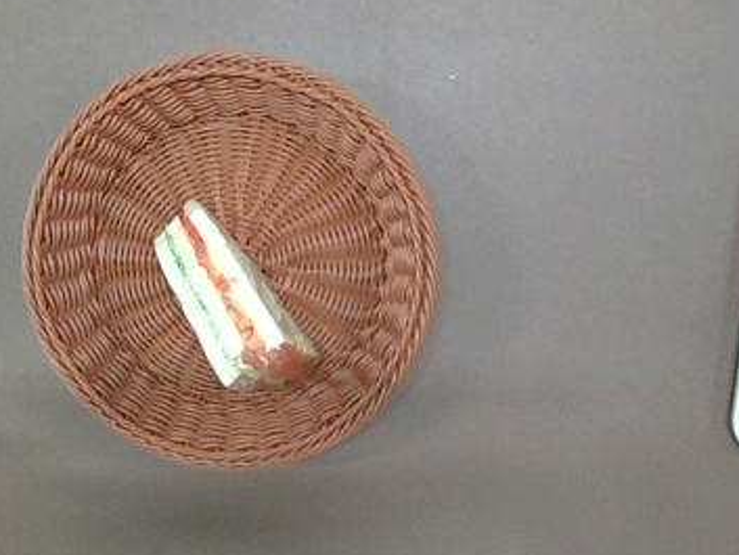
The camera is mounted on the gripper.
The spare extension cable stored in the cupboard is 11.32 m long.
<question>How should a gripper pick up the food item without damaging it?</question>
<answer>Grip it gently across its narrow sides, using just enough force to lift it without squashing it.</answer>
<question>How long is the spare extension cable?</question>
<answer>The spare extension cable is 11.32 m long.</answer>
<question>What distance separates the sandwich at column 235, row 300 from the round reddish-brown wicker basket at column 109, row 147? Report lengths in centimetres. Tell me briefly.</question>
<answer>I get 15.3 centimeters.</answer>
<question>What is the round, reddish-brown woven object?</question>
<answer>A wicker basket</answer>
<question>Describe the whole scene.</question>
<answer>A round, reddish-brown wicker basket sits on a plain grey surface, with a wedge-shaped wrapped sandwich lying inside it. The sandwich shows pale bread with red and green filling. Part of a pale object with a dark edge is just visible at the right side of the photo.</answer>
